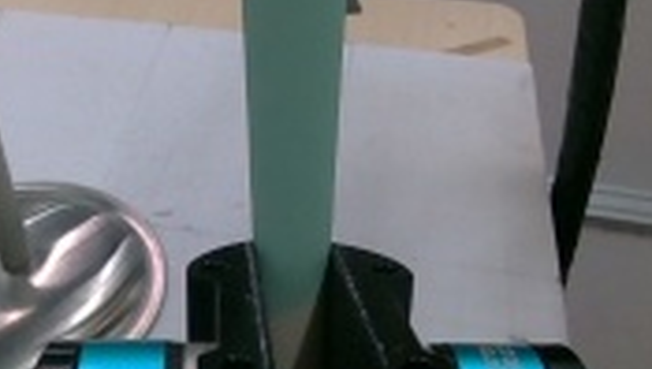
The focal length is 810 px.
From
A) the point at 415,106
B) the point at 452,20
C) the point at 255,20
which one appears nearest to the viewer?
the point at 255,20

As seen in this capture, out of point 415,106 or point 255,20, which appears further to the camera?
point 415,106

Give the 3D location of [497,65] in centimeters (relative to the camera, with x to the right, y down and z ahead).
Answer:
(11.0, -7.7, 56.9)

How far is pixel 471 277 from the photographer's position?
1.394 feet

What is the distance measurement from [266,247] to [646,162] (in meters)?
1.510

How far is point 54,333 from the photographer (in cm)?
36.6

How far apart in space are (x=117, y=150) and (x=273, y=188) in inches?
15.85

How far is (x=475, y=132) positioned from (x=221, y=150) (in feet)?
0.507

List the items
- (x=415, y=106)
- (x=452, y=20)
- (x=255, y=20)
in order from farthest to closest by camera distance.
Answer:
(x=452, y=20) > (x=415, y=106) > (x=255, y=20)

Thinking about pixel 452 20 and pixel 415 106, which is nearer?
pixel 415 106

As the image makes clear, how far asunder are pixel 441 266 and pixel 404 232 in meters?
0.029

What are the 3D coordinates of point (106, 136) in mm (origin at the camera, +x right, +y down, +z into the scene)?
(-133, -29, 481)

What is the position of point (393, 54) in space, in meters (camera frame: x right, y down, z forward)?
(0.042, -0.086, 0.570)

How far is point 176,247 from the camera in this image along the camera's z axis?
419mm

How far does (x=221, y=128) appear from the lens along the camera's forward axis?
0.495 metres

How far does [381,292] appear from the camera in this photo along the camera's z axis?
0.283ft

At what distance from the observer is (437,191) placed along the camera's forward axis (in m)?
0.471

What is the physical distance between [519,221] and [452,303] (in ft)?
0.244

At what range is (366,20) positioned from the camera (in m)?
0.627

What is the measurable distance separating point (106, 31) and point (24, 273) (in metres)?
0.231

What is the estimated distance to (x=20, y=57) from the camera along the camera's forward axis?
531 mm

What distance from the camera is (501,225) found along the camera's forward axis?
455 millimetres
